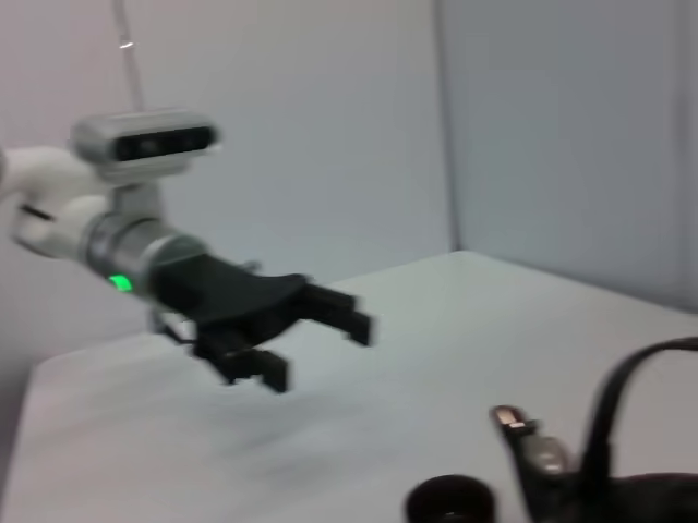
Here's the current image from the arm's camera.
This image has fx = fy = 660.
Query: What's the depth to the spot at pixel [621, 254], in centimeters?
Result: 72.2 centimeters
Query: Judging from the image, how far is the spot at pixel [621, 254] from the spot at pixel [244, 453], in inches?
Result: 18.0 inches
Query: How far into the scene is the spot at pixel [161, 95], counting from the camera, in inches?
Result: 30.7 inches
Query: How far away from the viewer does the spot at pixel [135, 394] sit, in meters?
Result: 0.649 meters
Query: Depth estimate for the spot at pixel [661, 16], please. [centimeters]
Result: 60.5 centimeters
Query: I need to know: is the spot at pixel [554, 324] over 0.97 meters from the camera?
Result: No
